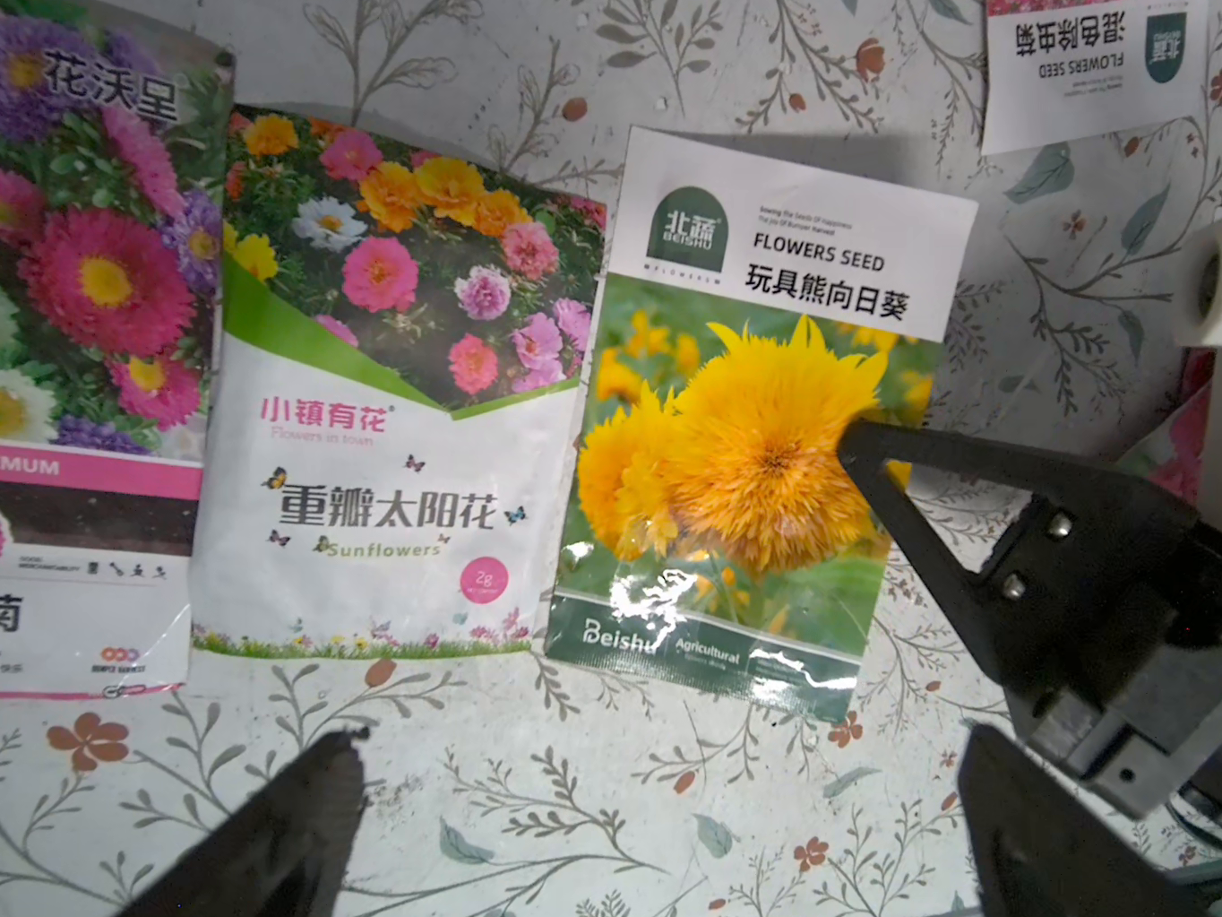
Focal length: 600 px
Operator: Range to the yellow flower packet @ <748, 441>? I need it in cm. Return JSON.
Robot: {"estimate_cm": 20.4}
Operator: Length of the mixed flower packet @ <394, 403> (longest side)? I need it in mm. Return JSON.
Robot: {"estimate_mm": 148}
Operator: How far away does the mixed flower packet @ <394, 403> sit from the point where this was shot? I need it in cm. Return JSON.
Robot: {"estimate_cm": 18.5}
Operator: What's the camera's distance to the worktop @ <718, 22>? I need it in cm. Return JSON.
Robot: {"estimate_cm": 18.9}
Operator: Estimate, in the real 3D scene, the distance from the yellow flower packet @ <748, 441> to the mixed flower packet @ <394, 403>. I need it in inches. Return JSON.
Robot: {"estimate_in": 4.5}
